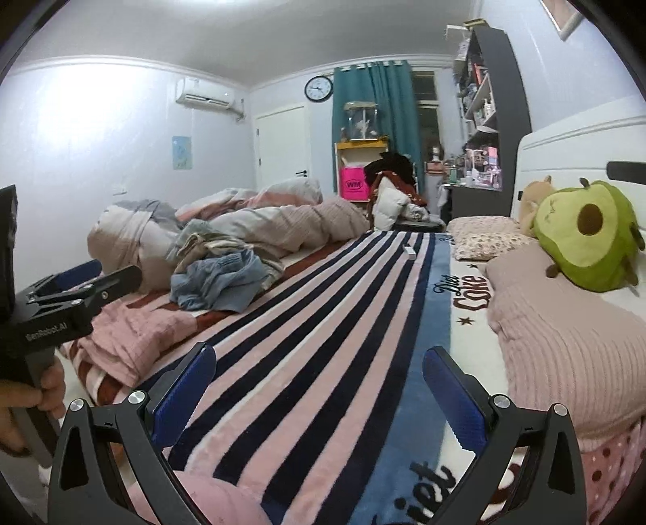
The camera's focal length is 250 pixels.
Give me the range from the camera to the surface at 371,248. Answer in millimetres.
1068 millimeters
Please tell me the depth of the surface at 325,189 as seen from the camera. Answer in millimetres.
3234 millimeters
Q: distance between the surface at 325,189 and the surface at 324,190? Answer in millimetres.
22 millimeters
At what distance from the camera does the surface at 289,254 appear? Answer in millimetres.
1027 millimeters
